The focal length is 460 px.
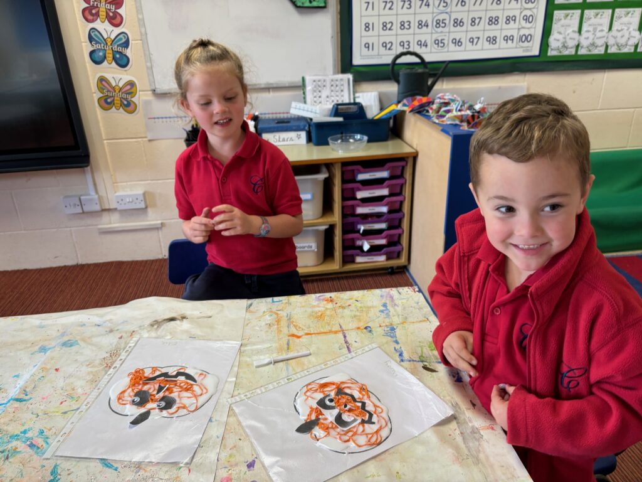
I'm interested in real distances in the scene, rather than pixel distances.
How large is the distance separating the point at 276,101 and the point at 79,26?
0.99 metres

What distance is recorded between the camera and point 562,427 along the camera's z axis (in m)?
0.65

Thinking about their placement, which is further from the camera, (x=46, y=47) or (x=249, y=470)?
(x=46, y=47)

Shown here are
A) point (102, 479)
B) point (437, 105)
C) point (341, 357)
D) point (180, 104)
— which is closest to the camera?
point (102, 479)

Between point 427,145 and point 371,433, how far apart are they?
62.9 inches

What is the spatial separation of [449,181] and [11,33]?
2.10m

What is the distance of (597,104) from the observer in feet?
8.57

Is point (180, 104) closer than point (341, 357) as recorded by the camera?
No

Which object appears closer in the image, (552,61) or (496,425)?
(496,425)

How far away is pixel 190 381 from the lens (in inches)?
31.4

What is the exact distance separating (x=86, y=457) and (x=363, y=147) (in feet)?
6.18

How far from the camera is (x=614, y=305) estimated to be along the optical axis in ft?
2.13

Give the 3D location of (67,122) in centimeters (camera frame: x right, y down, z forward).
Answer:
(-128, -59, 233)

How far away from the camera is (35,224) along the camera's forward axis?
8.51 ft

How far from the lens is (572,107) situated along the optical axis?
2.60 meters

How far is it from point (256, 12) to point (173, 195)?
1.05 metres

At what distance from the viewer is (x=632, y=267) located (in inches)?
86.5

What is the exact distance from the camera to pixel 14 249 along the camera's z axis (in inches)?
104

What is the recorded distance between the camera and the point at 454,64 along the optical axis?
2430 millimetres

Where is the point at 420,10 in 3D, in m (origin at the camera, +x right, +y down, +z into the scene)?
(0.50, -1.15, 2.31)

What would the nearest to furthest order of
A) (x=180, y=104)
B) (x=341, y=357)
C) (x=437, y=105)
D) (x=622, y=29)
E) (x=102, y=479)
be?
(x=102, y=479) < (x=341, y=357) < (x=180, y=104) < (x=437, y=105) < (x=622, y=29)

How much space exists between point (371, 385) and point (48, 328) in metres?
0.67

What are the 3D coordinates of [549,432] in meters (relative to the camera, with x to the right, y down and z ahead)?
(0.32, 0.27, 0.65)
